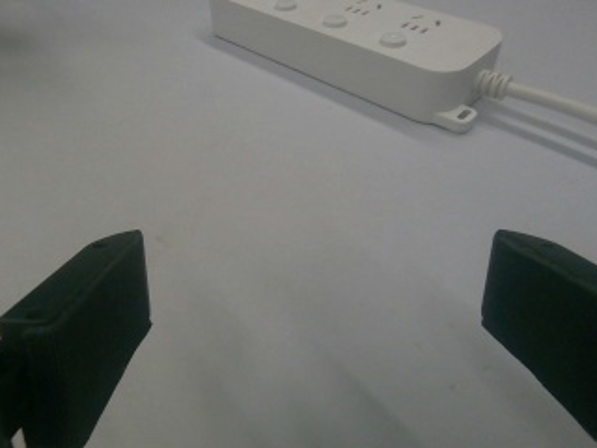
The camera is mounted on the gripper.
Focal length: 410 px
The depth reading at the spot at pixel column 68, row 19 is 34 centimetres.
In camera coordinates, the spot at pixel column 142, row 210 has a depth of 18 centimetres.
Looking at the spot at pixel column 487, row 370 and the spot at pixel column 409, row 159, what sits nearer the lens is the spot at pixel column 487, row 370.
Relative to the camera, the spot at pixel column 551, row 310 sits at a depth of 8 centimetres.
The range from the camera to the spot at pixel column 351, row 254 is 17 centimetres.
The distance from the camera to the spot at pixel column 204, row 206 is 19 centimetres.
